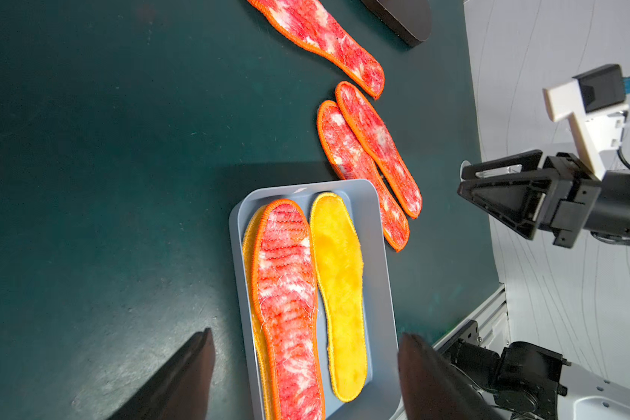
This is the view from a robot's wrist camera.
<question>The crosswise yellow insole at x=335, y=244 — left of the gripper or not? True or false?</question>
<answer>false</answer>
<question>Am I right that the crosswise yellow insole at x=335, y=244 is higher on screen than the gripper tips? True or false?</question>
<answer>true</answer>
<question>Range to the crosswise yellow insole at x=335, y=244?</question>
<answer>~0.304 meters</answer>
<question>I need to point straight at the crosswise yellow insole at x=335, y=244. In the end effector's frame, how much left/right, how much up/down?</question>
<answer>right: 0.033 meters; down: 0.088 meters</answer>
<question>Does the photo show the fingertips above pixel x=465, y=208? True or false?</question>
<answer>false</answer>
